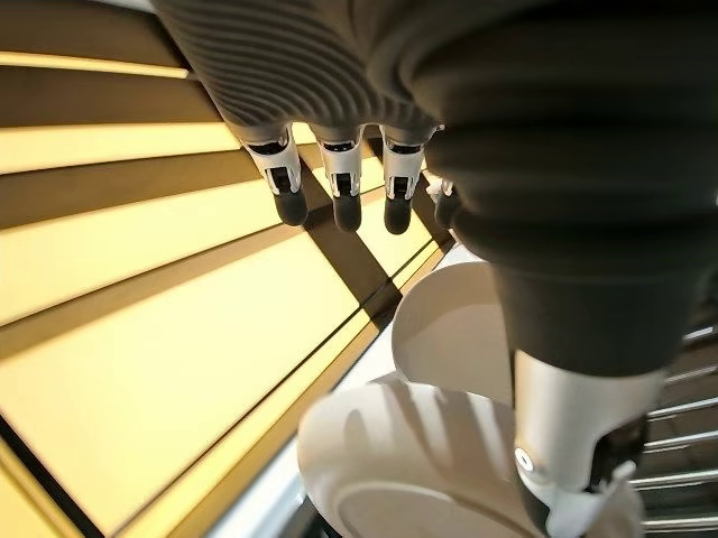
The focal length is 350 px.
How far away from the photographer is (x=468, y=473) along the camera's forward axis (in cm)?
14.2

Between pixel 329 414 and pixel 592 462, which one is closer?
pixel 592 462

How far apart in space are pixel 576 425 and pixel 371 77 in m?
0.079

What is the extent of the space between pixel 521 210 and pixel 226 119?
0.276 feet

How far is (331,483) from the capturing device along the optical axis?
189mm

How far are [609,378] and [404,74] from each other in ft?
0.213

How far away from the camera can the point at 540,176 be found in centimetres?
5.3

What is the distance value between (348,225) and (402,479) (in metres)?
0.121

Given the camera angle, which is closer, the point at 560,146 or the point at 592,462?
the point at 560,146

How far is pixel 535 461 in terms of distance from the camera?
0.083 meters

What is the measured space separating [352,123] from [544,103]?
51mm

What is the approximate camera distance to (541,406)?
7.5 cm

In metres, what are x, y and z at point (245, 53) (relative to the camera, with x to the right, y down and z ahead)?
(-0.025, -0.047, 0.070)

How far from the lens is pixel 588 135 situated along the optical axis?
4.7 centimetres

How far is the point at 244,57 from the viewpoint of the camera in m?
0.071

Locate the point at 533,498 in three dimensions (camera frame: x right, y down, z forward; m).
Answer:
(0.041, 0.052, 0.088)

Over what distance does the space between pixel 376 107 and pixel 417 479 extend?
0.475 feet

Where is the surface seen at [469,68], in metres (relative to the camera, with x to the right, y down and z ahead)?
(0.015, -0.032, 0.050)

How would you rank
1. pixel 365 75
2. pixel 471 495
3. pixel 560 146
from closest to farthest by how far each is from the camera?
1. pixel 560 146
2. pixel 365 75
3. pixel 471 495

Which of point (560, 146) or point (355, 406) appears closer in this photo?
point (560, 146)

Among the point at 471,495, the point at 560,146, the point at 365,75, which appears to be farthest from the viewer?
the point at 471,495

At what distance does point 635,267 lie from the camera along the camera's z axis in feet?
0.175

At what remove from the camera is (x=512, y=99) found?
50 millimetres
